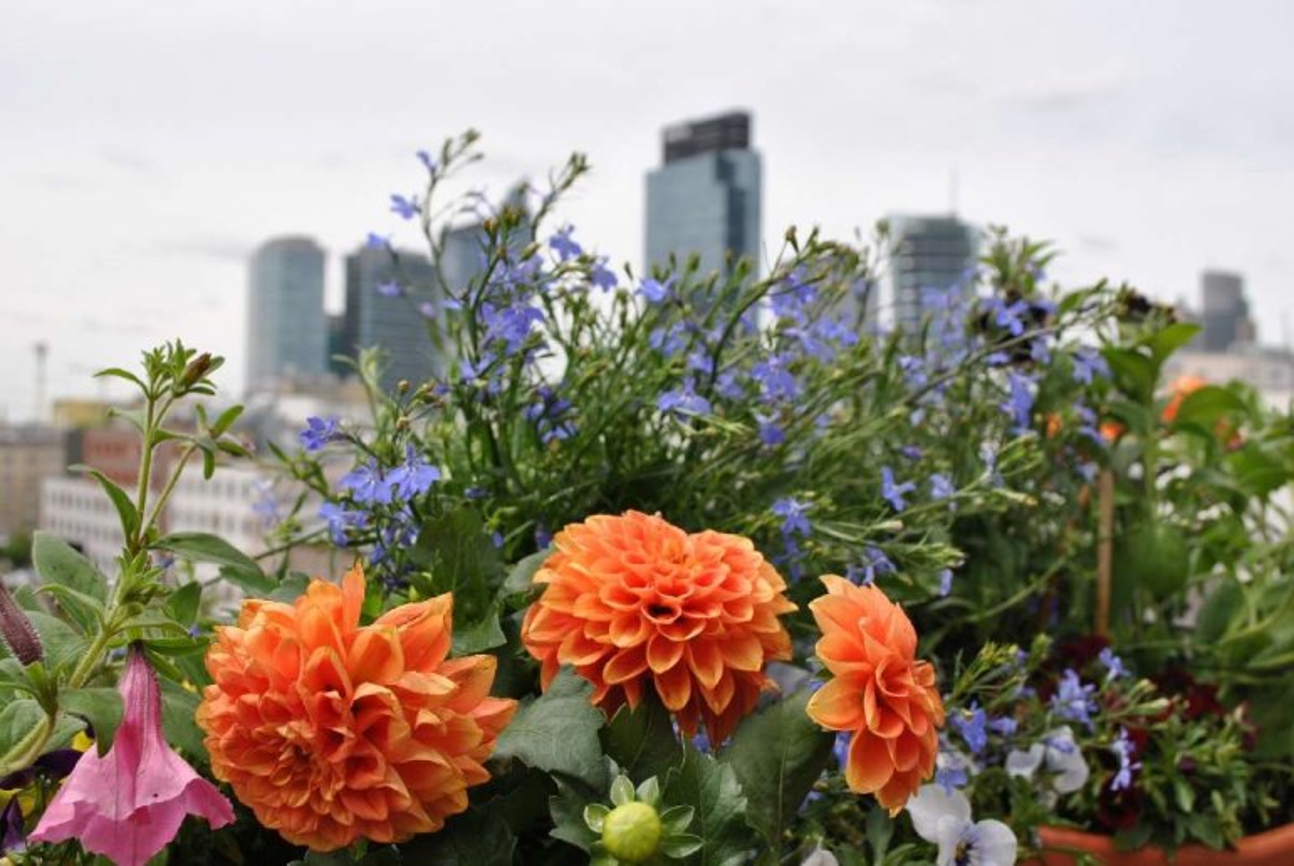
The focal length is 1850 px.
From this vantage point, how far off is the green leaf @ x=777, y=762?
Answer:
Roughly 664 millimeters.
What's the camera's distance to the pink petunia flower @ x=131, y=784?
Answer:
599 millimeters, roughly.
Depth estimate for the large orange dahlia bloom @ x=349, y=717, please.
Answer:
Maybe 592 millimeters.
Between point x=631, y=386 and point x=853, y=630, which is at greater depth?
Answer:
Point x=631, y=386 sits farther back.
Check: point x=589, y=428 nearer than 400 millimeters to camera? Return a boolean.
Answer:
False
